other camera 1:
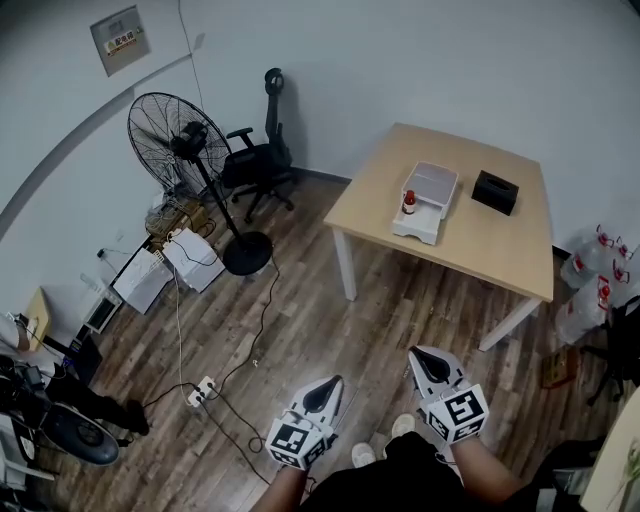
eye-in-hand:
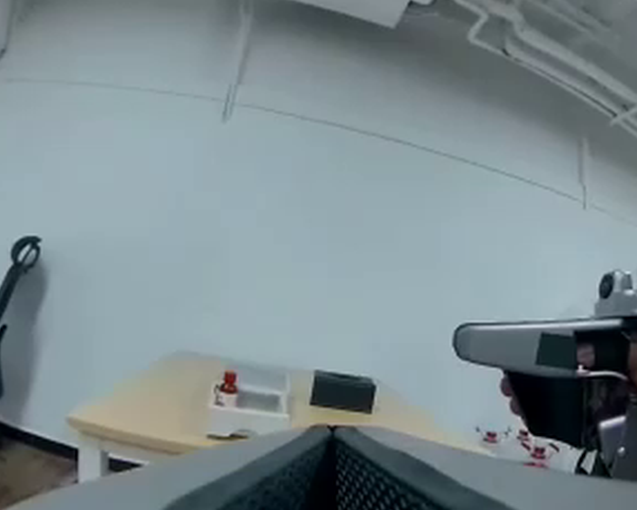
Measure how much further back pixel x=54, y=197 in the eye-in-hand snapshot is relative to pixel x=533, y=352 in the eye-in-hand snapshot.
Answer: 1.40 m
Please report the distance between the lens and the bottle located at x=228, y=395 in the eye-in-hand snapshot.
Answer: 0.76 m
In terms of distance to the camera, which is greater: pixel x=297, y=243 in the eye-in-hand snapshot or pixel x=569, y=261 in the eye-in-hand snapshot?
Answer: pixel x=569, y=261 in the eye-in-hand snapshot
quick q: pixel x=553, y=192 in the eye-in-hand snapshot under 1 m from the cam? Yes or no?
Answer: no
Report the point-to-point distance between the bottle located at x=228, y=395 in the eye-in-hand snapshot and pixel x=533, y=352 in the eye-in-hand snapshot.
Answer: 0.73 m
